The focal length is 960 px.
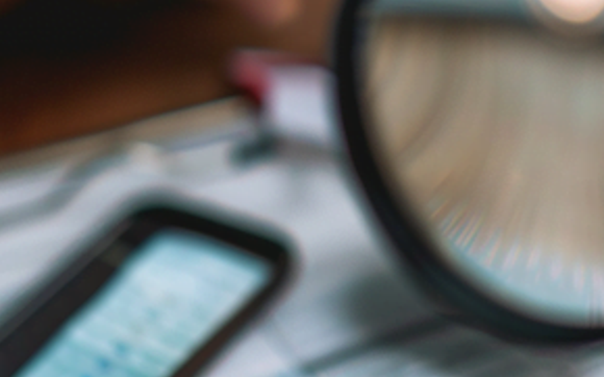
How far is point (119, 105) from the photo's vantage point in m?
0.57

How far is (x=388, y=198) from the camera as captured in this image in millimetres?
413

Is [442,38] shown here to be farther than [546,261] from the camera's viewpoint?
Yes

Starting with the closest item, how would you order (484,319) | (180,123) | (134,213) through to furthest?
(484,319) → (134,213) → (180,123)

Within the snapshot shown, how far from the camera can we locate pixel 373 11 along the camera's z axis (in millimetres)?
416

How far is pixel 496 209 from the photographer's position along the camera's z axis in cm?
44

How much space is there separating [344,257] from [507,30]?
204 mm

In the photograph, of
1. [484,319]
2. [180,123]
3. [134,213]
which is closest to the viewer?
[484,319]

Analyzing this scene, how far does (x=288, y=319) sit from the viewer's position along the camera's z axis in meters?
0.43

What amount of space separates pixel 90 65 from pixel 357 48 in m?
0.25

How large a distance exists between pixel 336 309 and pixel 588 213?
12cm

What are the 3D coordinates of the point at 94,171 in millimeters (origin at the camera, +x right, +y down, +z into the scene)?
(-108, -8, 514)

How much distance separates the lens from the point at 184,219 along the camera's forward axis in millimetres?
457

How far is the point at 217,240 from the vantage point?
17.7 inches

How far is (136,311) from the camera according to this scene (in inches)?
16.2

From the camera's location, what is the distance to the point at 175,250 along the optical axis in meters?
0.44

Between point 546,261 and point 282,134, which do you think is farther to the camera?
point 282,134

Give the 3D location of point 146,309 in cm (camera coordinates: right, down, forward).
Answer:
(-7, 5, 41)

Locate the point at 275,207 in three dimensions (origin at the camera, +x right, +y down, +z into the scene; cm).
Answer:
(-1, 1, 50)

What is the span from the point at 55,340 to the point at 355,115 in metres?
0.15

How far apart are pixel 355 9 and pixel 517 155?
143mm

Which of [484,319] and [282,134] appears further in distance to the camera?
[282,134]

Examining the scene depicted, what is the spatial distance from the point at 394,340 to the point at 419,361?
0.06 feet
